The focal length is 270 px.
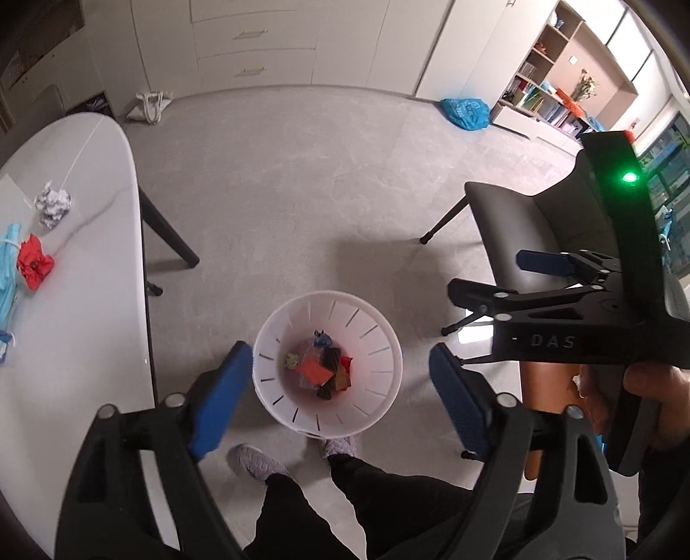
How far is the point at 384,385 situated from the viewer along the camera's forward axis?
1.496 feet

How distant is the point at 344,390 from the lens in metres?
0.60

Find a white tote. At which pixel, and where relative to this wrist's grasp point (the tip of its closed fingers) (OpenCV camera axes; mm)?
[148,107], offset (-1333, -1241, 1052)

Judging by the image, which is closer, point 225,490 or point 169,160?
point 225,490

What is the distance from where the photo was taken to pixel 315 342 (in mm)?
621

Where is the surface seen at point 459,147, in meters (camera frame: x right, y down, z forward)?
(0.832, -0.927, 1.545)

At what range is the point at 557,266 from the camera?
16.0cm

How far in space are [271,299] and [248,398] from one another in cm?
38.1

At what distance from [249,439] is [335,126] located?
1632 millimetres

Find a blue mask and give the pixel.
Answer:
[8,275]

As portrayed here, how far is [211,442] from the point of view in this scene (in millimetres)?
74

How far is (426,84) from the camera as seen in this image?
60.35 inches

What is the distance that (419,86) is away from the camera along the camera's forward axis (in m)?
1.55

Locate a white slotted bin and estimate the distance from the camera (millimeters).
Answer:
(380, 327), 465 millimeters

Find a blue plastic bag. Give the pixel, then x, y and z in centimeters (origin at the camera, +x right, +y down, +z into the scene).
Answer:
(466, 112), at (98.6, -131.1, 159.1)

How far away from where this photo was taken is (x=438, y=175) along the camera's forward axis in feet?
4.54

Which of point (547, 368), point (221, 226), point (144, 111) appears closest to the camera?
point (547, 368)

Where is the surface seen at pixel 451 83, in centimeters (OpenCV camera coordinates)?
(86.7, -152.8, 149.9)

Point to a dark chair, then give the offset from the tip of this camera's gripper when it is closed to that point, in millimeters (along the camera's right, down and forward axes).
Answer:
[517,215], offset (611, -260, 613)

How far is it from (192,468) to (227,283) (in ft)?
3.28

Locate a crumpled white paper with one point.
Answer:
(53, 204)

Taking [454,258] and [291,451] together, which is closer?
[291,451]

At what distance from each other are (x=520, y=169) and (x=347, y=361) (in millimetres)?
2079
